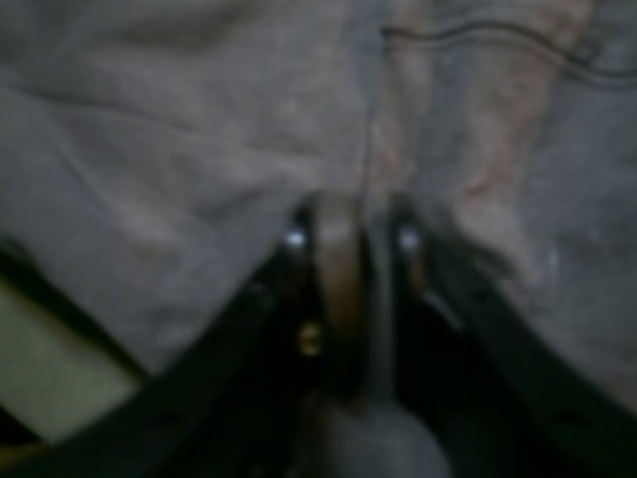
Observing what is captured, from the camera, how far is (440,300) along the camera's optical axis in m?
0.08

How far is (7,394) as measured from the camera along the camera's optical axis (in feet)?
0.53

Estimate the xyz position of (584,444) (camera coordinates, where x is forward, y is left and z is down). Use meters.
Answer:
(0.048, -0.030, 0.023)

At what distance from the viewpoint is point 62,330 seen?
157mm

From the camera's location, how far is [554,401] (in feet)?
0.18

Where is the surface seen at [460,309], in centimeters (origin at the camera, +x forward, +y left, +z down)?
(7.4, -2.4, 1.2)

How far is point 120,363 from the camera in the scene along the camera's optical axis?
14.7 centimetres

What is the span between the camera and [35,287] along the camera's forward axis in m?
0.16

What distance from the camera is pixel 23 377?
159 millimetres

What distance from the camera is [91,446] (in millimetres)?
55

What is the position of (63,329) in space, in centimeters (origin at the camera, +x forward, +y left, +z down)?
(15.7, 8.2, 3.0)

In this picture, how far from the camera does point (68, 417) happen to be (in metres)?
0.15
